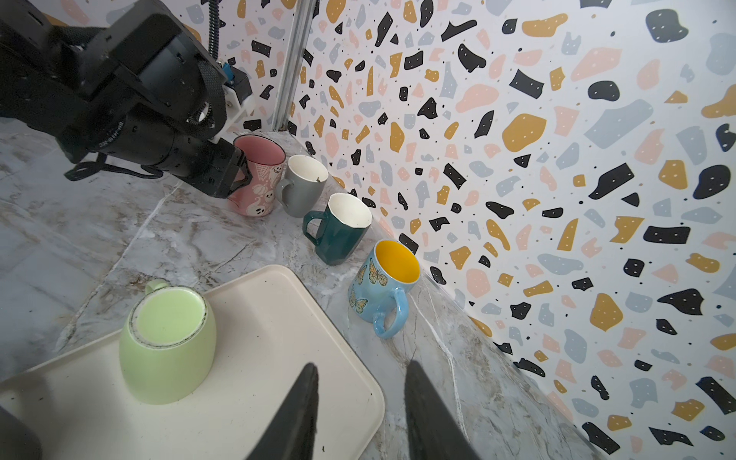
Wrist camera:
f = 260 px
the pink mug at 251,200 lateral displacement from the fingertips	Left by 192 millimetres
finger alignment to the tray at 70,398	Left by 273 millimetres / down by 157 millimetres
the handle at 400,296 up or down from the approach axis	Down
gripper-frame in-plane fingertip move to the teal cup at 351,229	Left by 14 millimetres / down by 105 millimetres
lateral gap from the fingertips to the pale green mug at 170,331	Left by 165 millimetres
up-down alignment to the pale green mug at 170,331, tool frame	Down by 89 millimetres
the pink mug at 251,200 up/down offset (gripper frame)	Down by 79 millimetres
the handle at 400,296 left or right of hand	Right
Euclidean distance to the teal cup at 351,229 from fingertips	333 millimetres
